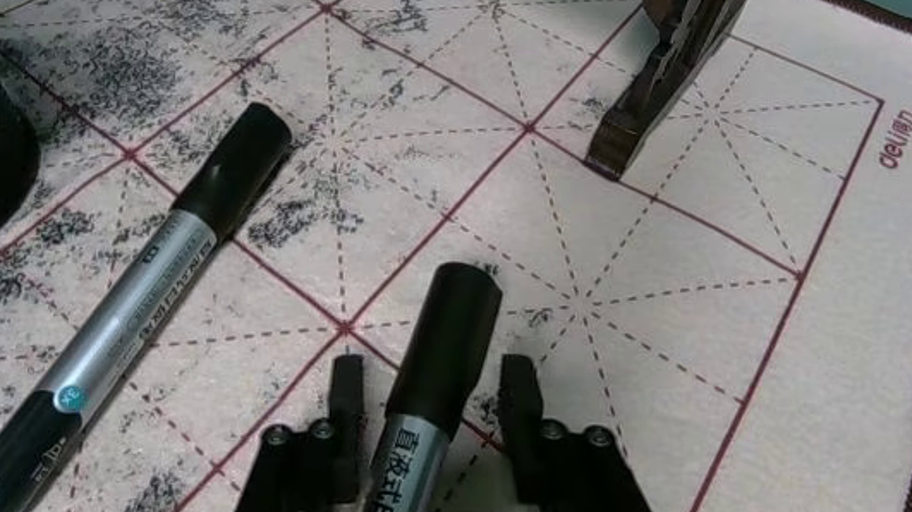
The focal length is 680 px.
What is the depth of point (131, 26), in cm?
27.2
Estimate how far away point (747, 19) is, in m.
0.285
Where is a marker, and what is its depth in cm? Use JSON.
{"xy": [6, 480], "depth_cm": 15.5}
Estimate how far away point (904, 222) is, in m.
0.220
